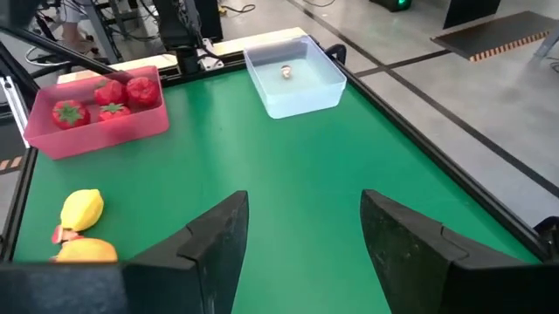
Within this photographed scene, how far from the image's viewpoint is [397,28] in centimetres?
305.2

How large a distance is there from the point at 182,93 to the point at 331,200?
472 millimetres

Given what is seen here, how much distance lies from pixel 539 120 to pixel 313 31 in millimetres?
2101

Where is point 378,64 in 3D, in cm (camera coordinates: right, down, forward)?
(89.8, -81.1, 252.6)

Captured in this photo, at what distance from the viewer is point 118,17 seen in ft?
9.674

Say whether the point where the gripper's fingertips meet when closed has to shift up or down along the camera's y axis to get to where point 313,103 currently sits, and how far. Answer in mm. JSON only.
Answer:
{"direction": "up", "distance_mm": 138}

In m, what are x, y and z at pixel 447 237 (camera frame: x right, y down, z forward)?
(0.042, 0.020, 0.069)

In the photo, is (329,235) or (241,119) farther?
(241,119)

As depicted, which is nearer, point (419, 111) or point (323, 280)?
point (323, 280)

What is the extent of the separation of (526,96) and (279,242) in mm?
2586

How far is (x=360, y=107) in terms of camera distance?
673 millimetres

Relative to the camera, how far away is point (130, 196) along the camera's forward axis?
511 mm

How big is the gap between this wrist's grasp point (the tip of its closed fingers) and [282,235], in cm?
36.0

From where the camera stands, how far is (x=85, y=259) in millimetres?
376

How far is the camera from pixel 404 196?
0.499 meters

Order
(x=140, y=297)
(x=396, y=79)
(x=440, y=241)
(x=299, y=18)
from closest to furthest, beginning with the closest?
(x=140, y=297)
(x=440, y=241)
(x=396, y=79)
(x=299, y=18)

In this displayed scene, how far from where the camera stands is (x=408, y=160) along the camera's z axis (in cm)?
55.8

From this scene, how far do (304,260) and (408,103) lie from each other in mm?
2012

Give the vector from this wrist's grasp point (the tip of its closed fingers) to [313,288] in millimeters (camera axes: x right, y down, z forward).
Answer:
(39, 165, 288)

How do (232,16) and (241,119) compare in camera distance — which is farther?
(232,16)

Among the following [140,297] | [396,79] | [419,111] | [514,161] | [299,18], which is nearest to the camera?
[140,297]

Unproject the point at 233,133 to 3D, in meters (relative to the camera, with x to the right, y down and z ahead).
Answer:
(-0.095, -0.049, 0.620)

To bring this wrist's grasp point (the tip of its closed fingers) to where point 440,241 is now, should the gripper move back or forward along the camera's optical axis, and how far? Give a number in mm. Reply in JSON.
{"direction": "back", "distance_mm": 42}

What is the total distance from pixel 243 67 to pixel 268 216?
487mm

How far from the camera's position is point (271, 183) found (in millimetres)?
525

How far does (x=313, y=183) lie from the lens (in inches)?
20.58

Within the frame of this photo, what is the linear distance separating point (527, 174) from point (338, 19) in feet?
8.112
